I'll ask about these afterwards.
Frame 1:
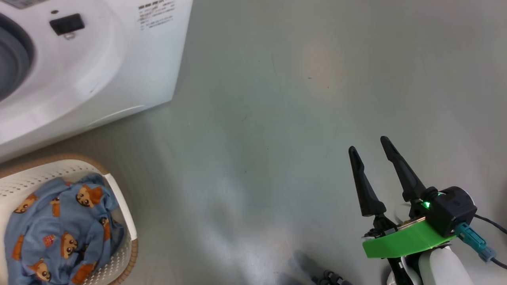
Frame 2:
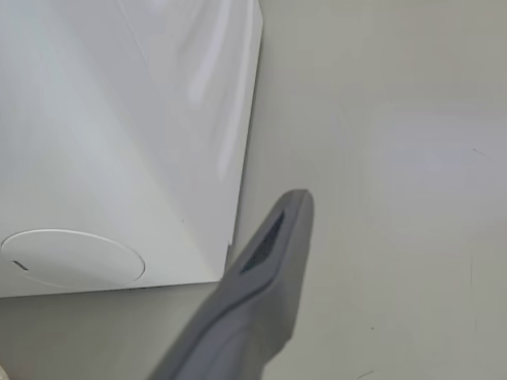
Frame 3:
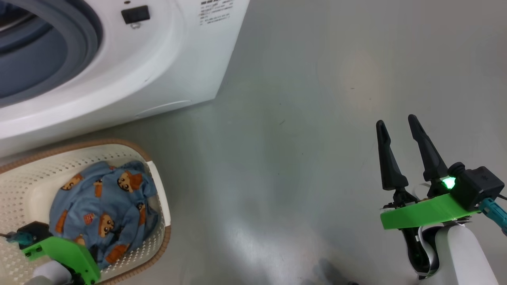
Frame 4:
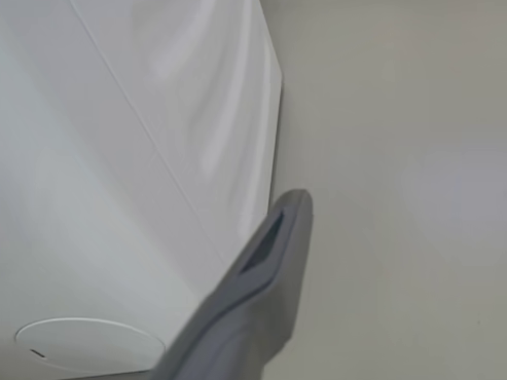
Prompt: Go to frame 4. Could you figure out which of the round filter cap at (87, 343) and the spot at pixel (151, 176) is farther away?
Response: round filter cap at (87, 343)

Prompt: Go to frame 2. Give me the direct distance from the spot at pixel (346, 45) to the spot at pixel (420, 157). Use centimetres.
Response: 23.2

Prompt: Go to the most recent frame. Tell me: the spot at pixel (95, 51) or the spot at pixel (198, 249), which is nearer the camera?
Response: spot at pixel (95, 51)

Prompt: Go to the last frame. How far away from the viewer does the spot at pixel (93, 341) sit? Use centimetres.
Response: 44.9

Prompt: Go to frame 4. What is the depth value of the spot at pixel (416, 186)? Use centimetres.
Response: 54.2

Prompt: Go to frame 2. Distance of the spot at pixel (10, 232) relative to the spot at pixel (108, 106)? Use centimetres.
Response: 17.2

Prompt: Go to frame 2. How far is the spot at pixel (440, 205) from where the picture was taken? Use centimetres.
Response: 49.5

